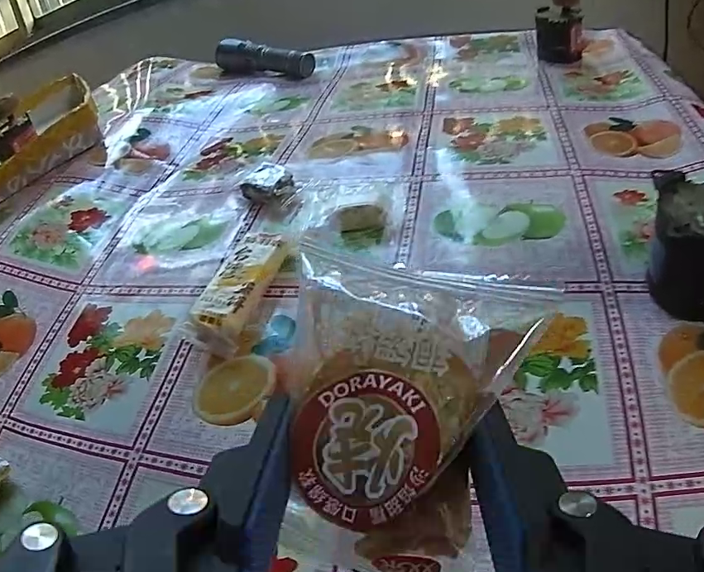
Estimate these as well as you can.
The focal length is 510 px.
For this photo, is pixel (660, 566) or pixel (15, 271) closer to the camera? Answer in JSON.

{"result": "pixel (660, 566)"}

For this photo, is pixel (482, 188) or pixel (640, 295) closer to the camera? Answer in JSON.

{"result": "pixel (640, 295)"}

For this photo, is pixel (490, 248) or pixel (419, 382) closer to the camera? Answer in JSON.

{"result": "pixel (419, 382)"}

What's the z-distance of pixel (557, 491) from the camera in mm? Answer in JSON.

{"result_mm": 79}

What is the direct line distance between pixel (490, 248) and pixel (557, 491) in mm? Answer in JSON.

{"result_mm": 234}

